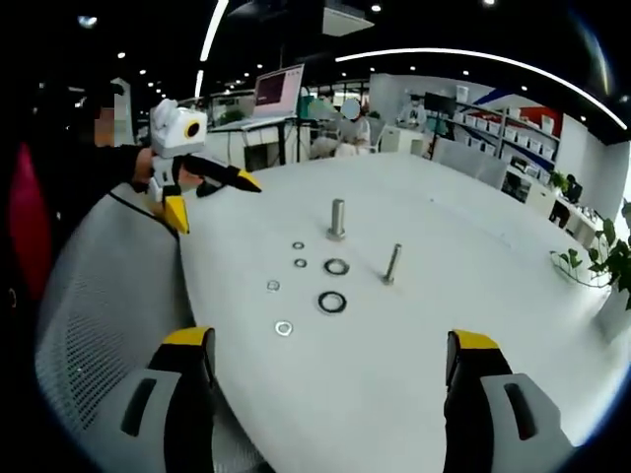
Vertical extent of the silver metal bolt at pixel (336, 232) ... 64 millimetres
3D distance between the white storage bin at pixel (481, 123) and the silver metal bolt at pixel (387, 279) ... 4849 millimetres
